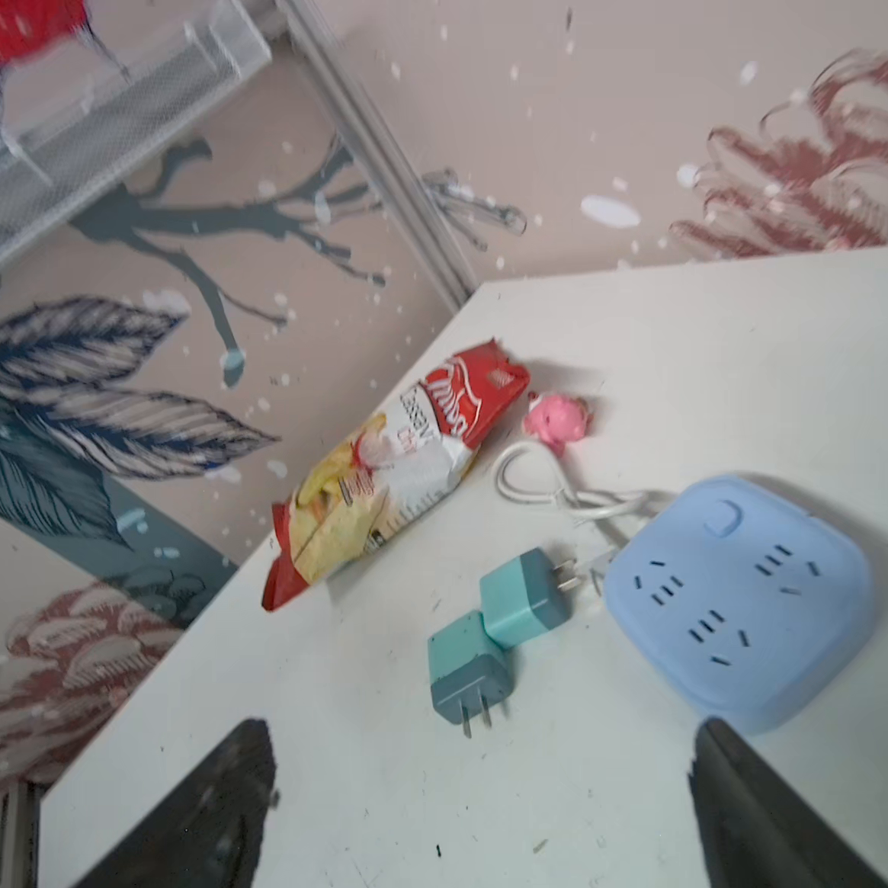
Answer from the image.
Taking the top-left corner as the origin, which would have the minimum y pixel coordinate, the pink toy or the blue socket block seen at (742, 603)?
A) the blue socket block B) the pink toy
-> B)
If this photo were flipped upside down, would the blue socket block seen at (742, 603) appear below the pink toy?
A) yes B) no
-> B)
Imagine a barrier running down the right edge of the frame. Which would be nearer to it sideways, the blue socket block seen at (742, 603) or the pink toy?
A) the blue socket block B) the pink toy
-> A)
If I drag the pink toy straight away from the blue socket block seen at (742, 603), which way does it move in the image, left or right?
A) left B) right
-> A)
